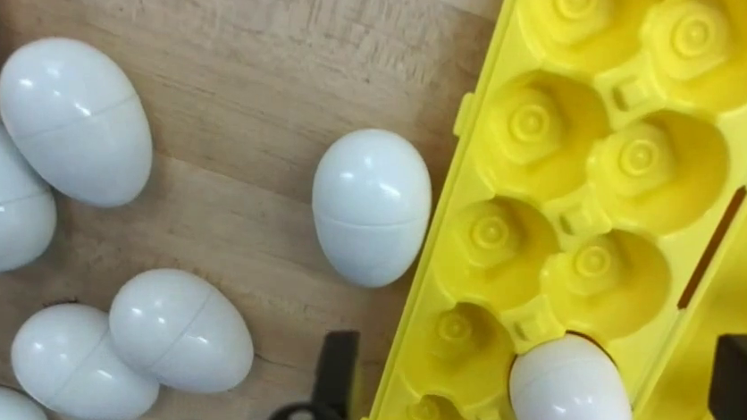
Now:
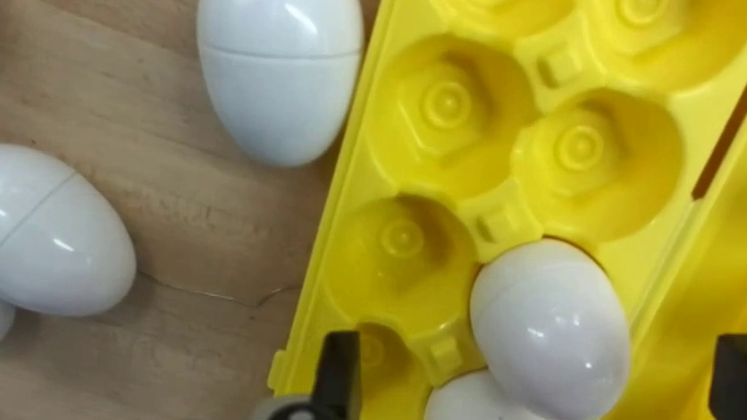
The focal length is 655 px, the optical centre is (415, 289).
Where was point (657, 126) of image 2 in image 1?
[651, 252]
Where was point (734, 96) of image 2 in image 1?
[707, 237]
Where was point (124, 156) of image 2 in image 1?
[243, 269]
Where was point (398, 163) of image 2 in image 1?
[455, 282]
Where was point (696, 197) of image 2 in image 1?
[681, 307]
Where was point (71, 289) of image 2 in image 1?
[213, 375]
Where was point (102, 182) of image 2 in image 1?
[225, 287]
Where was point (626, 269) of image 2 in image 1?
[628, 359]
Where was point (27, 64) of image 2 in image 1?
[175, 205]
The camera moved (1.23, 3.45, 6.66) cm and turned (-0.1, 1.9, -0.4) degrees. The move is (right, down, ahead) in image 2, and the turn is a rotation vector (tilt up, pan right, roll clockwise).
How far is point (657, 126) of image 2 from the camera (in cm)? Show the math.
Match in image 1: (651, 252)
Lens distortion: small
With the camera's turn undone = (651, 252) rotated by (0.1, -1.9, 0.4) degrees = (627, 253)
Shift in y = 253 - 126 = 127 px
Pixels from centre = 253 - 289 = -36 px
Depth = (focal length * move down - pixels from centre * move ahead) / shift = (655 * 3.45 - (-36) * 6.66) / 127 = (2259.75 - (-239.76)) / 127 = 2499.51 / 127 = 19.7 cm
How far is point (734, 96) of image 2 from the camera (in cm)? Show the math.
Match in image 1: (707, 237)
Lens distortion: small
With the camera's turn undone = (707, 237) rotated by (0.1, -1.9, 0.4) degrees = (682, 239)
Shift in y = 239 - 96 = 143 px
Pixels from centre = 239 - 289 = -50 px
Depth = (focal length * move down - pixels from centre * move ahead) / shift = (655 * 3.45 - (-50) * 6.66) / 143 = (2259.75 - (-333)) / 143 = 2592.75 / 143 = 18.1 cm
